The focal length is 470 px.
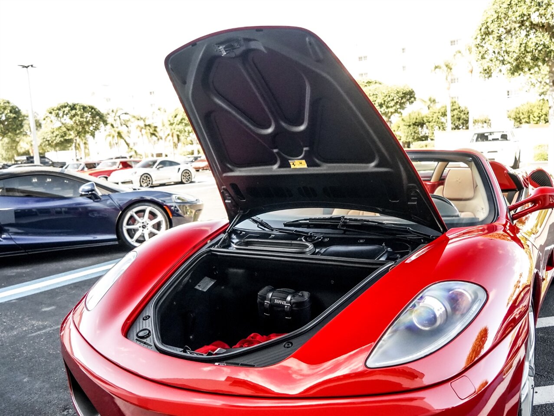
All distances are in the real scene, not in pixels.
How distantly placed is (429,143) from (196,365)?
39.6 meters

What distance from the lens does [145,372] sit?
1.55 meters

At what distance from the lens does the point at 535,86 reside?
51.2ft

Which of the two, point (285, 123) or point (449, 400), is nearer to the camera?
point (449, 400)

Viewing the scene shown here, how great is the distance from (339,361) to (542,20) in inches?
538

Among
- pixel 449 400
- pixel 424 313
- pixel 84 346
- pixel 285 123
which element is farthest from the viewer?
pixel 285 123

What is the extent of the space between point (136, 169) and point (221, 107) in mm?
18325

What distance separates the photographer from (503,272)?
5.49 feet

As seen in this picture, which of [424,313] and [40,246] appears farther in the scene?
[40,246]

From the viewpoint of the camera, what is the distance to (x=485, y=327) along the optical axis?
143 centimetres

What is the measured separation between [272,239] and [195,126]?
73cm

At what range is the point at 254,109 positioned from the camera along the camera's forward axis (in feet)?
7.25

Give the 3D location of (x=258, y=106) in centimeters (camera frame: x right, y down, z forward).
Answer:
(-8, -47, 218)

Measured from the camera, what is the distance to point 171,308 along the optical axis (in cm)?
215

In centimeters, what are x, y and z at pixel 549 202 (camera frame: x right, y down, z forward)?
(134, -3, 232)

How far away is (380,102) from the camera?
145ft

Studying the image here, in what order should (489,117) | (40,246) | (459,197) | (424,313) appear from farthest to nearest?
(489,117) → (40,246) → (459,197) → (424,313)

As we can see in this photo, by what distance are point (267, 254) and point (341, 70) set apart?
0.99 m

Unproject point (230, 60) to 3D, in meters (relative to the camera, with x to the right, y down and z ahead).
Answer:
(-0.20, -0.65, 2.05)

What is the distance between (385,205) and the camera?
7.44 ft

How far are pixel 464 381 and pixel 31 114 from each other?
26.0 m

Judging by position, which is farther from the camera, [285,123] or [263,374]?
[285,123]

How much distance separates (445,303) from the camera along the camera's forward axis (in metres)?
1.52
